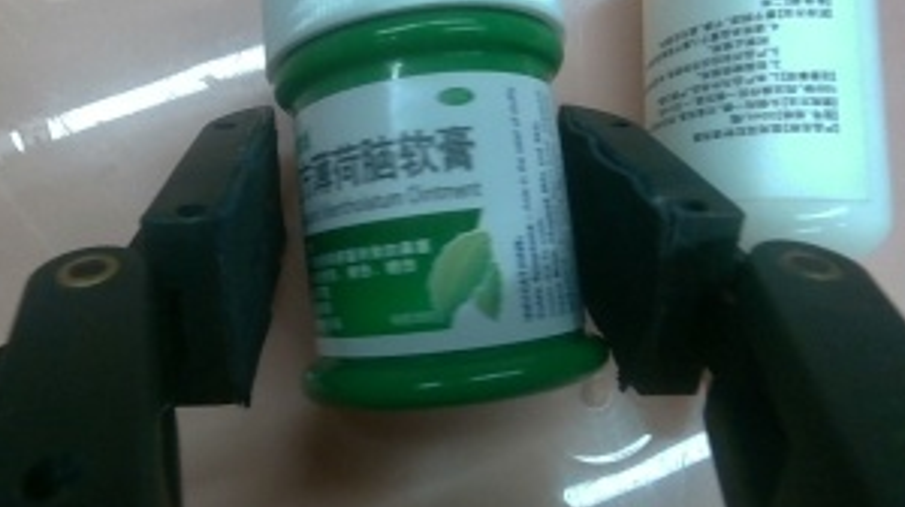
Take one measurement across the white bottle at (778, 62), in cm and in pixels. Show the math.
Physical size: about 3.2 cm
Endpoints: (642, 73), (880, 55)
Size in the image = sqrt((880 - 642)^2 + (73 - 55)^2) = 239 px
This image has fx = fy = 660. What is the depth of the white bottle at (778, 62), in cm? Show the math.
Distance from the camera = focal length * physical size / size in the image = 660 * 3.2 / 239 = 8.8 cm
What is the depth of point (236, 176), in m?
0.081
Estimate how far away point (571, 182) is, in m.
0.090
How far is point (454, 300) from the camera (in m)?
0.077
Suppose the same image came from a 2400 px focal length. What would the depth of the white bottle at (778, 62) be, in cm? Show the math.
Distance from the camera = focal length * physical size / size in the image = 2400 * 3.2 / 239 = 32.1 cm
